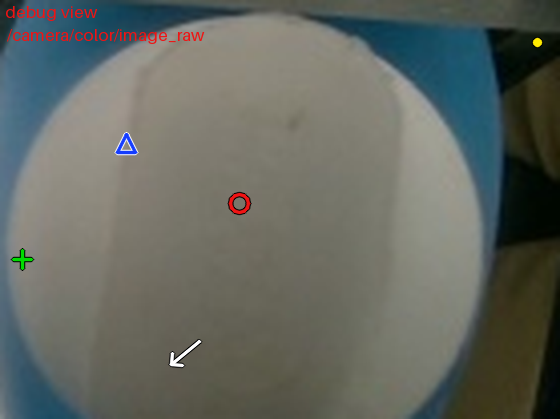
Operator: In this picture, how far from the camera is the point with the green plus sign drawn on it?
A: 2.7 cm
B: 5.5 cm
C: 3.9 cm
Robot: B
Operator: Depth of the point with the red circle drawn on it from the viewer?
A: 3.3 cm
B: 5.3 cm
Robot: B
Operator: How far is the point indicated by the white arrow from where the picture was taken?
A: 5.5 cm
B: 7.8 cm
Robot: A
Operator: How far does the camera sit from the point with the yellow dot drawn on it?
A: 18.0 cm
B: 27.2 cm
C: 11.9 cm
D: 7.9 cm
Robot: C
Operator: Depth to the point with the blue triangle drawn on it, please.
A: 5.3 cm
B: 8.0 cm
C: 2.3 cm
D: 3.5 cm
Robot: A
